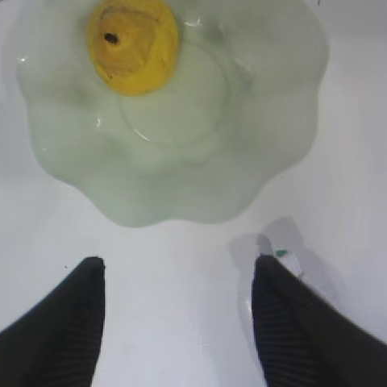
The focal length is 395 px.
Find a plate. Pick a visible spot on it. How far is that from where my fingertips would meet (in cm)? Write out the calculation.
Where the fingertips would meet: pixel (178, 285), depth ≈ 12.0 cm
Plate: pixel (179, 161), depth ≈ 33.0 cm
Forward = object depth - fingertip depth = 33.0 - 12.0 = 21.0 cm
Right of the fingertips ≈ 0.5 cm
Down from the fingertips ≈ -4.8 cm
Straight-line distance = √(forward² + right² + down²) = √(21.0² + 0.5² + (-4.8)²) = 21.5 cm
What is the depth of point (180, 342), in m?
0.332
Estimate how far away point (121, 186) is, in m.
0.331
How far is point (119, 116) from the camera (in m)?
0.330
